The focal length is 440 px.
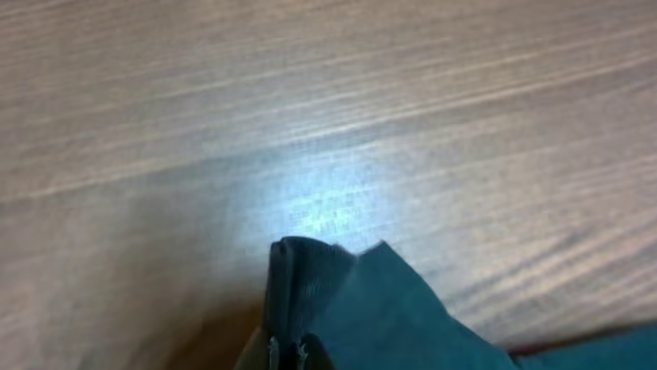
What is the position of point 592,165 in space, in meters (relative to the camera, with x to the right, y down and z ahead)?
(0.169, -0.012, 0.297)

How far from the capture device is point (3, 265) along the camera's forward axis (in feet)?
0.71

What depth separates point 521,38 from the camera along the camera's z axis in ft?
1.00

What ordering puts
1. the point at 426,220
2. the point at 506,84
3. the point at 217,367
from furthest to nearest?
1. the point at 506,84
2. the point at 426,220
3. the point at 217,367

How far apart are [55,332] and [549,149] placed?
0.31m

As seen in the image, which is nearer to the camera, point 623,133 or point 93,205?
point 93,205

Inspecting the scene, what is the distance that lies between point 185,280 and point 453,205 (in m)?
0.16

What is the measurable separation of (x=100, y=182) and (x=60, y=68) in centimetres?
7.3

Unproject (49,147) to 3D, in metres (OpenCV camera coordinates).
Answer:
(-0.157, -0.021, 0.233)

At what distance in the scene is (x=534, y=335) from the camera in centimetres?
26.7

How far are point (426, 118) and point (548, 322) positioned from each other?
14.2 cm

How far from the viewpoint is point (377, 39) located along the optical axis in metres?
0.28

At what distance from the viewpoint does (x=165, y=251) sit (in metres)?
0.23

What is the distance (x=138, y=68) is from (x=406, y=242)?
189mm

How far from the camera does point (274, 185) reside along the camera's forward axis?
25.4 centimetres

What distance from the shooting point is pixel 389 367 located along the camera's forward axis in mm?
241

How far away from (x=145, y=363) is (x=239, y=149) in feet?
0.42

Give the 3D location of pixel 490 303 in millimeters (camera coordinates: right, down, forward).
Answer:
(95, 70, 266)

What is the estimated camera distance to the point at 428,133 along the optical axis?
27.9 cm

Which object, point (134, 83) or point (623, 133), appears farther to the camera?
point (623, 133)

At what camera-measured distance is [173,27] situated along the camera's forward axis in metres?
0.26

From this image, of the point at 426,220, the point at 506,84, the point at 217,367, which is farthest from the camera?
the point at 506,84

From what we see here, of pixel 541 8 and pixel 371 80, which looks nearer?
pixel 371 80
